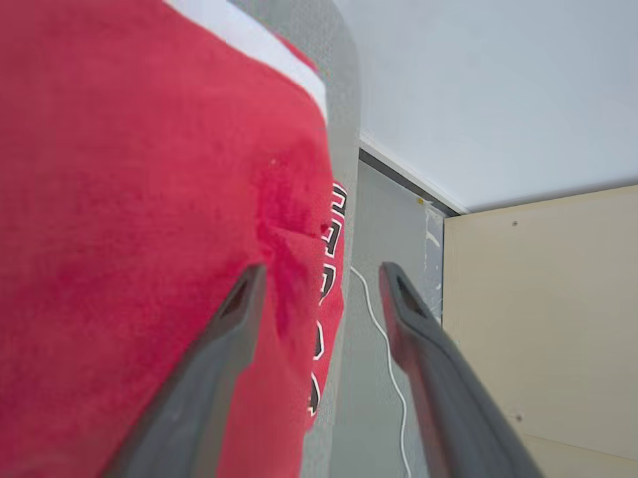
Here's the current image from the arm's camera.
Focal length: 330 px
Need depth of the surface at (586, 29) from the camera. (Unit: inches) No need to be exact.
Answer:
Roughly 18 inches
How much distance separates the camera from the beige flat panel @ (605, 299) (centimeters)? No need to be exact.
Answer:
Roughly 73 centimeters
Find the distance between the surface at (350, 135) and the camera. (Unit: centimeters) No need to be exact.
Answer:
Roughly 29 centimeters
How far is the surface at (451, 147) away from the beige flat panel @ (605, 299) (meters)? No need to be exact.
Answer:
Roughly 0.53 meters
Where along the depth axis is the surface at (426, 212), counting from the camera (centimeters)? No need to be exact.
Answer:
Roughly 104 centimeters
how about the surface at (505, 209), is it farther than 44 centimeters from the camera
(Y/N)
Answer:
Y
